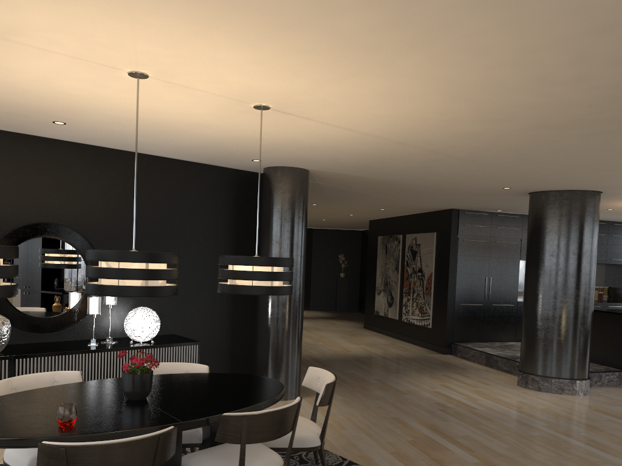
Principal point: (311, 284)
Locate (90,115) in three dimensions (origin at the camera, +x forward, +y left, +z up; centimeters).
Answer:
(423, 174, 133)

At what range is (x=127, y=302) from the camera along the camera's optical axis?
18.7 ft

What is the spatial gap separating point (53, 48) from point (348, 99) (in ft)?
5.76

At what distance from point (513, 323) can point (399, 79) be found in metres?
8.37

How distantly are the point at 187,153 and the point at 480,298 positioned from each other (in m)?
6.64

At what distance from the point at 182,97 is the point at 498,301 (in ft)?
27.0

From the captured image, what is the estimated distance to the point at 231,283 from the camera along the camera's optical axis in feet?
12.2

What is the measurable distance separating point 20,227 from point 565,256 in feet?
21.2

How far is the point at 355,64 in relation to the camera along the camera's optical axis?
9.51ft

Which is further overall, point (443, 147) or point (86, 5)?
point (443, 147)

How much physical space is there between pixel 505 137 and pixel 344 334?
835 centimetres

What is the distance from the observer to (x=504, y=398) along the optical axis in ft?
22.5

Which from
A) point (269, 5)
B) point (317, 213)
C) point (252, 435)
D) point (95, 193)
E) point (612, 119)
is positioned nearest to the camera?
point (269, 5)

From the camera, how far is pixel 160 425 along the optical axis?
2.81 m

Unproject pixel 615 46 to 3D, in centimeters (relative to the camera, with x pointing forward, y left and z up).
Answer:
(254, -144, 113)

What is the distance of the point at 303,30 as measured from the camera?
2.50m

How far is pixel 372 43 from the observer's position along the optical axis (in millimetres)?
2617

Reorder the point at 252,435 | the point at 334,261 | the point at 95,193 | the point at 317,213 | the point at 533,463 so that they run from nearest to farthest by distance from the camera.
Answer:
the point at 252,435
the point at 533,463
the point at 95,193
the point at 317,213
the point at 334,261

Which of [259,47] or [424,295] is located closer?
[259,47]

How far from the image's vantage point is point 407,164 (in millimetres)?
5768

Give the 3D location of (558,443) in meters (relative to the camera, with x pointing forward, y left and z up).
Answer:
(5.16, -2.38, -1.54)

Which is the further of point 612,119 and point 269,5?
point 612,119

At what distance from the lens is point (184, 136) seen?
4.83 metres
